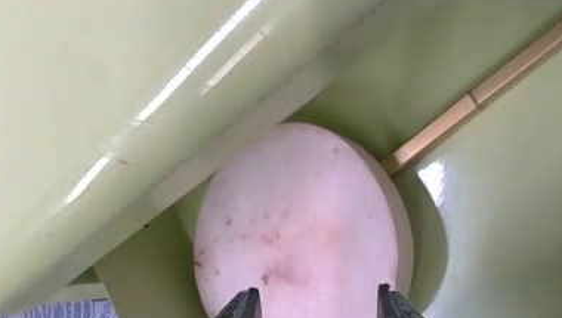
The spot at pixel <330, 252> is how far from the camera? Reply in plain English.
Answer:
I'd estimate 21.2 cm.
Estimate the distance from the camera to the spot at pixel <475, 88>. Reply in plain English.
Answer:
20.8 cm, roughly.
Estimate the distance from the camera to the spot at pixel <312, 46>. Reply in plain English.
Answer:
Roughly 14.0 cm from the viewpoint.
depth of the spot at pixel <167, 92>
Reply in plain English.
Answer:
The spot at pixel <167, 92> sits about 14.9 cm away.
